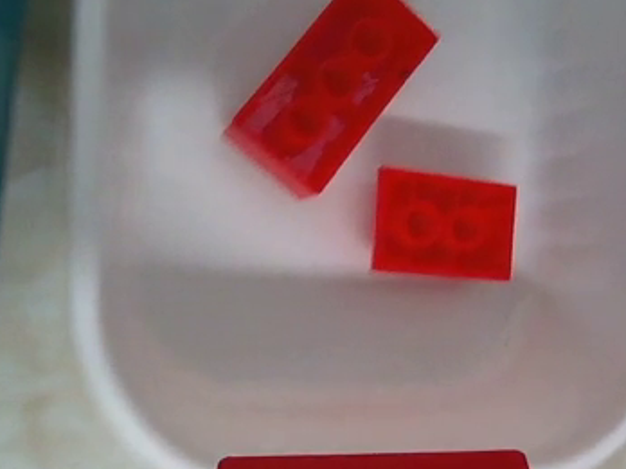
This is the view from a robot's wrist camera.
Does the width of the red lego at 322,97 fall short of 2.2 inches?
Yes
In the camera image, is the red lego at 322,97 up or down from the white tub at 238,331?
up
